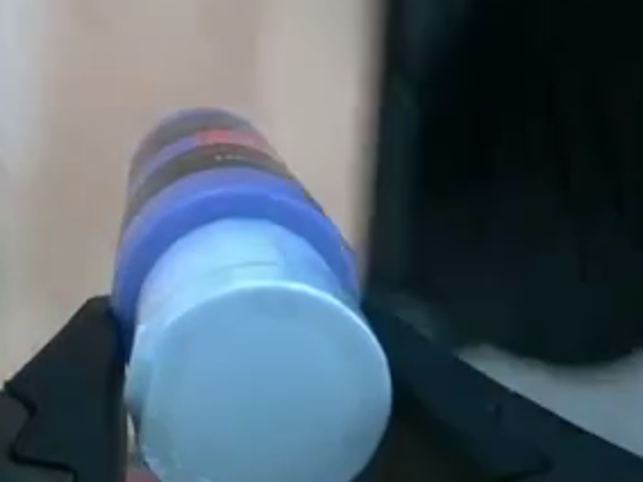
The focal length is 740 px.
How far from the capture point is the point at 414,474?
0.08m

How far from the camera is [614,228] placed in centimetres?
37.1

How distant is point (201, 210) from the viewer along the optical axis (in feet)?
0.31

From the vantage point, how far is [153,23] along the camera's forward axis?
0.935ft

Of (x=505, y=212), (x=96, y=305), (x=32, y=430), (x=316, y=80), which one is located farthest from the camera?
(x=505, y=212)

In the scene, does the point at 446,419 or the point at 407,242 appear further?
the point at 407,242

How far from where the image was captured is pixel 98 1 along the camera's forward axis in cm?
27.6

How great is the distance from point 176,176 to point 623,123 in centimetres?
29.9

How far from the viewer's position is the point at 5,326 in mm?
285

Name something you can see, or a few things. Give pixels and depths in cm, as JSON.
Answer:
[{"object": "small blue bottle", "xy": [232, 292], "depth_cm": 7.5}]

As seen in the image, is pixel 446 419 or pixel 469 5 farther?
pixel 469 5

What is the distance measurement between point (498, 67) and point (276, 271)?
0.28 meters

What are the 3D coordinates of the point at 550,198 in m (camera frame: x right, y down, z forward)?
(0.100, -0.020, 0.357)

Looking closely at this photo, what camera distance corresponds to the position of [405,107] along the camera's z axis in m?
0.33

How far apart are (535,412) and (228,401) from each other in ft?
0.10

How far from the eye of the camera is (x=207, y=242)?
87 millimetres

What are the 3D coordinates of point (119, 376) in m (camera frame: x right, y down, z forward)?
(-0.023, 0.015, 0.080)

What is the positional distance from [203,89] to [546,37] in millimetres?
151
